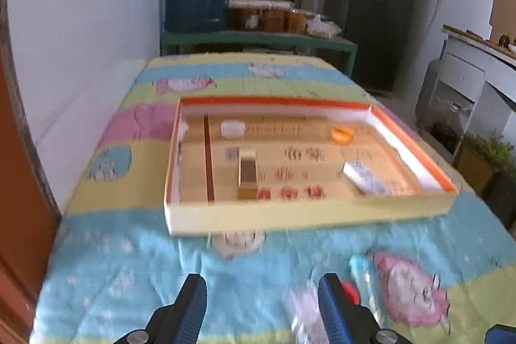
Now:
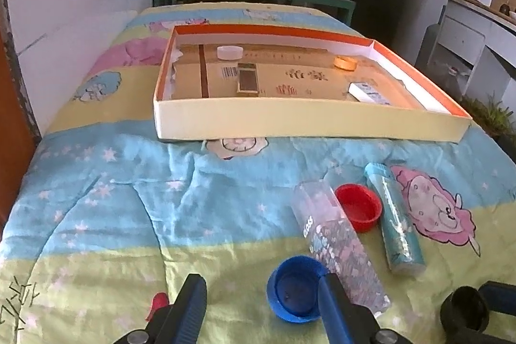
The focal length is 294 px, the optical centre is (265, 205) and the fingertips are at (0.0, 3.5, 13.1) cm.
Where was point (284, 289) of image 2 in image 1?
out of view
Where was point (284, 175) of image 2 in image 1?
[278, 271]
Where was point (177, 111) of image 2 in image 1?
[185, 214]
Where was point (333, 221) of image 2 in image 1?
[314, 323]
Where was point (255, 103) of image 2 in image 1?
[253, 208]
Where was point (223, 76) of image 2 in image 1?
[226, 159]
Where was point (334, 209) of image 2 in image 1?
[316, 312]
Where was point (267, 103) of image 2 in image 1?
[263, 207]
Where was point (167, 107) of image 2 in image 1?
[175, 211]
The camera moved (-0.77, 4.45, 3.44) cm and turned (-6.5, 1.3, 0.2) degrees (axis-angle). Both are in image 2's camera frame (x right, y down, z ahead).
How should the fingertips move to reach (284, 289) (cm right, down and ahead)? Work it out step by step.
Same point in image 1: out of view, so can't triangulate
Estimated depth ≈ 13.3 cm
Right of the camera = (x - centre x) × depth / focal length = (284 - 265) × 13.3 / 294 = 0.9 cm
Down from the camera = (y - centre y) × depth / focal length = (289 - 205) × 13.3 / 294 = 3.8 cm
Offset = (right, down, depth) - fingertips = (0.9, 3.8, 13.3) - (0.0, 3.5, 13.1) = (0.9, 0.3, 0.2) cm
Between the fingers? yes
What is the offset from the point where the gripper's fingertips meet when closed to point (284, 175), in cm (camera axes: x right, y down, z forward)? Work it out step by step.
Same point in image 1: (278, 271)
Lens distortion: small
With the camera's turn undone = (278, 271) rotated by (6.5, -1.3, -0.2) degrees = (271, 237)
Shift in y = 237 - 175 = 62 px
Pixels from centre = 237 - 205 = 32 px
Depth = (focal length × move down - pixels from centre × move ahead) / shift = (294 × 4.45 - 32 × 3.44) / 62 = (1308.3 - 110.08) / 62 = 1198.22 / 62 = 19.3 cm
Right of the camera = (x - centre x) × depth / focal length = (284 - 265) × 19.3 / 294 = 1.2 cm
Down from the camera = (y - centre y) × depth / focal length = (175 - 205) × 19.3 / 294 = -2.0 cm
Offset = (right, down, depth) - fingertips = (1.2, -2.0, 19.3) - (0.0, 3.5, 13.1) = (1.2, -5.5, 6.2) cm
Between the fingers? no
